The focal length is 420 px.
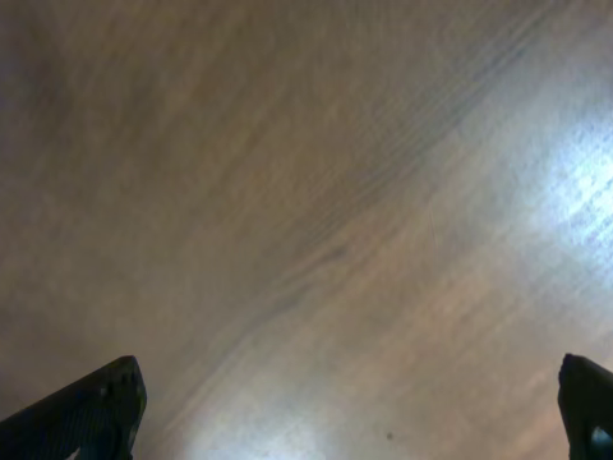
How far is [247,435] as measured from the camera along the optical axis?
13.18 inches

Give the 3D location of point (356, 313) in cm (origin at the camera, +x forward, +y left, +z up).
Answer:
(28.8, -3.6, -5.8)

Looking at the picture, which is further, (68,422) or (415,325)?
(415,325)

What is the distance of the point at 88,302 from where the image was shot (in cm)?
29.9

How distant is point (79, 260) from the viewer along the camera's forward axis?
0.942 feet

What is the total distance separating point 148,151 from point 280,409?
211 millimetres

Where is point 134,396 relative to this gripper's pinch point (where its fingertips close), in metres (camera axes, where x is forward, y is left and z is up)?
(0.004, 0.047, -0.004)

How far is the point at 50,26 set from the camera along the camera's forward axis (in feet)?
0.774

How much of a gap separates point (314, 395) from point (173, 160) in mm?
198

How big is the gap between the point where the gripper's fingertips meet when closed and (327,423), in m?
0.260

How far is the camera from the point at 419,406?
0.314m

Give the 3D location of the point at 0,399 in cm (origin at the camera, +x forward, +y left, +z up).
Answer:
(33.5, 23.2, -12.9)

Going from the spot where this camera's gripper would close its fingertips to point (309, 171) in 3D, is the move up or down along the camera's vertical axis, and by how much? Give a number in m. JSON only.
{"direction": "up", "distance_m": 0.070}

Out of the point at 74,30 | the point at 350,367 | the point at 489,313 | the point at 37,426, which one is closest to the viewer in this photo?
the point at 37,426

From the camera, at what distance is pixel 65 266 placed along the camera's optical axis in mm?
290

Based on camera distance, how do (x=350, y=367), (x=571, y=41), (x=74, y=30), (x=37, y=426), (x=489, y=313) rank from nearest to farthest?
(x=37, y=426), (x=571, y=41), (x=74, y=30), (x=489, y=313), (x=350, y=367)

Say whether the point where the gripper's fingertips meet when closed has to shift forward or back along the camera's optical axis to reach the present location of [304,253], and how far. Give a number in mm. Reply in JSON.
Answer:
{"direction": "forward", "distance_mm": 179}

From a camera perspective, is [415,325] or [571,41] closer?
[571,41]

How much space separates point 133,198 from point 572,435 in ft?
0.840

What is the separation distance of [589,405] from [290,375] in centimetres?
25.6

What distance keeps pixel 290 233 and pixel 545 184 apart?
6.43 inches

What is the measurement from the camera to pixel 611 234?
0.830 ft

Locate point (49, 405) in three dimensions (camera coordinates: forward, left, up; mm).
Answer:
(77, 45, -31)

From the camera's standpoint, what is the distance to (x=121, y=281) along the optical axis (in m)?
0.291

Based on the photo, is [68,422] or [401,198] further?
[401,198]

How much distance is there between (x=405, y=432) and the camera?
0.324m

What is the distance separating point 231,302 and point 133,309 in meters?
0.069
